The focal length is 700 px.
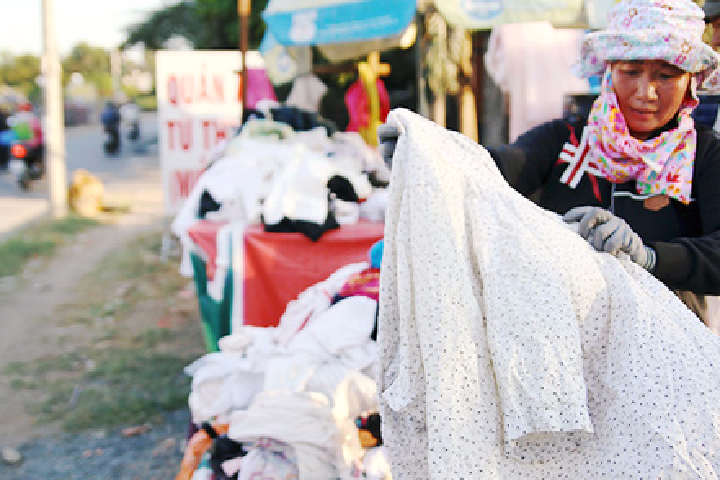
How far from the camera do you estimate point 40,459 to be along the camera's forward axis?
12.2 feet

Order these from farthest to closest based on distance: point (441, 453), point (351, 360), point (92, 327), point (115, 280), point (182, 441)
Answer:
point (115, 280) → point (92, 327) → point (182, 441) → point (351, 360) → point (441, 453)

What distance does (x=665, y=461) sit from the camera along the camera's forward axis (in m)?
1.29

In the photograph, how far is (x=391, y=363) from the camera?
1.47m

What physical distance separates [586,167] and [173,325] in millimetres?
4591

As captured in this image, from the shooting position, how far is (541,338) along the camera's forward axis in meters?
1.30

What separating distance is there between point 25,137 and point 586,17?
42.7ft

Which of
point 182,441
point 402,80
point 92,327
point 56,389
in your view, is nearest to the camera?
point 182,441

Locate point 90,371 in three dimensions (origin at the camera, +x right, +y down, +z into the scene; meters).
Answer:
(-1.88, 0.92, 4.88)

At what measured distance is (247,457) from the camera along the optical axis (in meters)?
2.51

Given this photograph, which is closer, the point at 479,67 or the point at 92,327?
the point at 92,327

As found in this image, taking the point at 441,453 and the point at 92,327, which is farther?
the point at 92,327

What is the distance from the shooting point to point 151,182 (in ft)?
52.2

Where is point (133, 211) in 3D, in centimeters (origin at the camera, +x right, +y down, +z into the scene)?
(-378, -48, 1162)

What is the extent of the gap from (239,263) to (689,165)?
2.71m

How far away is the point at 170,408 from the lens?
424 cm

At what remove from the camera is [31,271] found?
7631 mm

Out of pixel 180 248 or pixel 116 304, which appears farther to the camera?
pixel 180 248

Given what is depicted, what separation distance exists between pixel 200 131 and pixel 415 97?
3971 mm

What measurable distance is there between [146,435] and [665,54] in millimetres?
3380

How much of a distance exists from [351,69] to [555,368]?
19.2 feet

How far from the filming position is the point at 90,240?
9.30 metres

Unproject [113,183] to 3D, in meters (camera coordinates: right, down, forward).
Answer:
(-5.48, -1.25, 15.53)
